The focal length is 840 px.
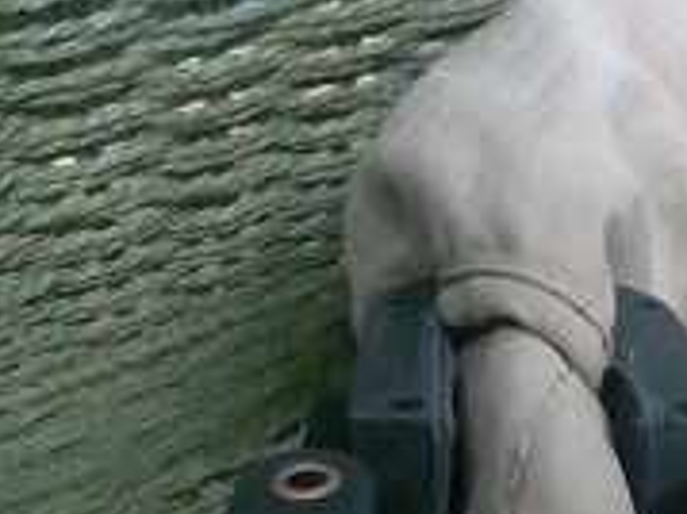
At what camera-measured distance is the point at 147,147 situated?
16.3 cm

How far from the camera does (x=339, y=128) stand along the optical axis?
0.183 meters

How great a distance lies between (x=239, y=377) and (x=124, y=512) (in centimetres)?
4.0

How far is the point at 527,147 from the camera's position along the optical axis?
0.108 metres

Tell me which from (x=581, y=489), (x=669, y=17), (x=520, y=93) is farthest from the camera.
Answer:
(x=669, y=17)

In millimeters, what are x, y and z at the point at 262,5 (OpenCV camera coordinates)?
(-14, -45, 156)

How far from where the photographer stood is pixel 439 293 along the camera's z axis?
0.336 feet

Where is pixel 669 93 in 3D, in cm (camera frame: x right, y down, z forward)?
(6.2, -3.1, 15.6)

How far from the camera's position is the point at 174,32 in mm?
150

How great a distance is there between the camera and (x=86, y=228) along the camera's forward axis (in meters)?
0.169

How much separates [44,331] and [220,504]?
0.051 m

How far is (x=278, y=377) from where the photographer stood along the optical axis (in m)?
0.201

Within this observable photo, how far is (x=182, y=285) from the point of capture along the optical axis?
191mm

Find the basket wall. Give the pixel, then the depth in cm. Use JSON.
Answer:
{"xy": [5, 155], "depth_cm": 15.0}

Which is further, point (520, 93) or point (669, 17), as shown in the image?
point (669, 17)

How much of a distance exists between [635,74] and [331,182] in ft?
0.244

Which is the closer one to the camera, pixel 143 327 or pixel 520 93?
pixel 520 93

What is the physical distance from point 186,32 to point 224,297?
0.068 meters
